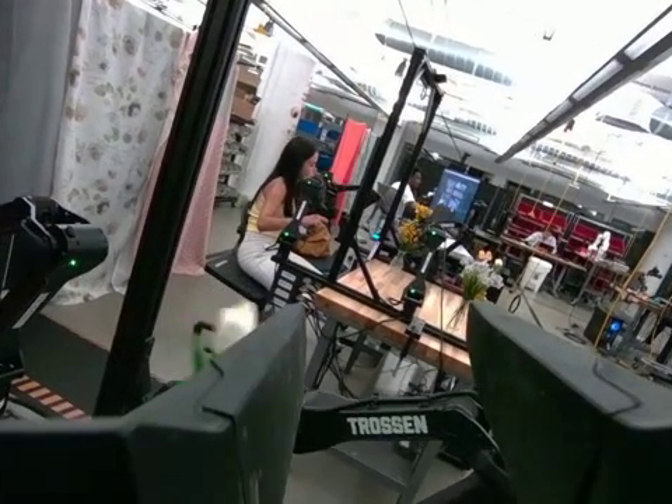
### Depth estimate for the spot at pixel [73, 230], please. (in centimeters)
57.8 cm

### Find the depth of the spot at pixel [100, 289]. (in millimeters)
2999 mm

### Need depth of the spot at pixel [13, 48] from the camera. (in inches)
79.8 in

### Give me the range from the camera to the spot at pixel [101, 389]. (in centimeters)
58.9 cm

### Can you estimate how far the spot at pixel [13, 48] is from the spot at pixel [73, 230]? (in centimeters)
203.9 cm

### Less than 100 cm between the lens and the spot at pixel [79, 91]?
no

